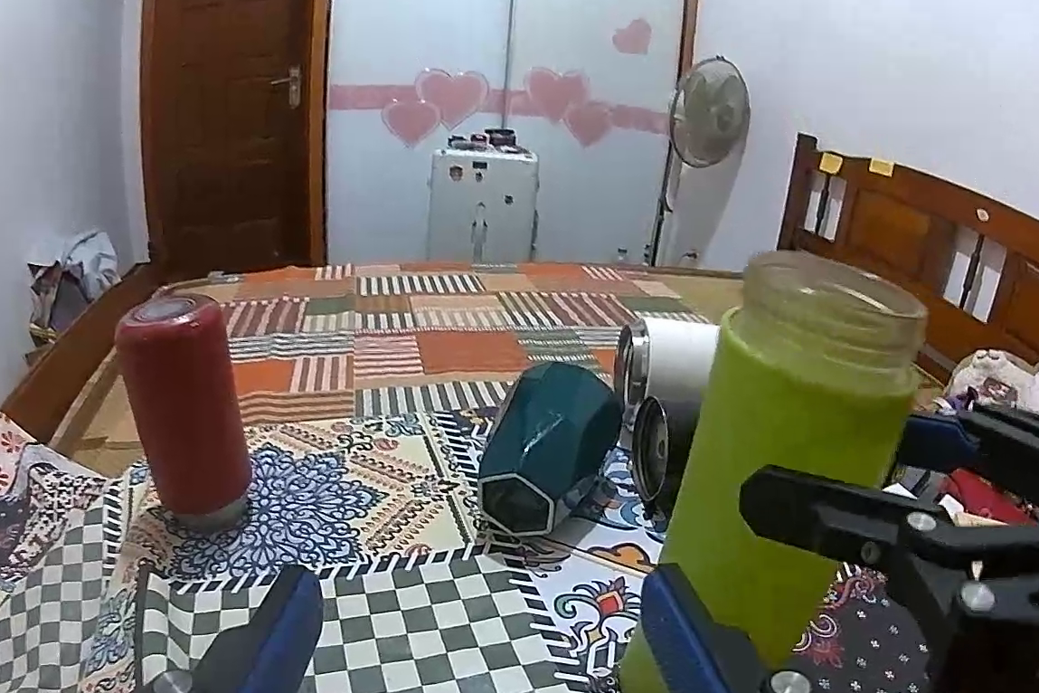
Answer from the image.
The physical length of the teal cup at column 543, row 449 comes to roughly 0.10 metres.
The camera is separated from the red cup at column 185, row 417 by 0.24 metres.
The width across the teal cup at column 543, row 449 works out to 0.06 metres.
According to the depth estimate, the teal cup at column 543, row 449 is 0.27 metres from the camera.
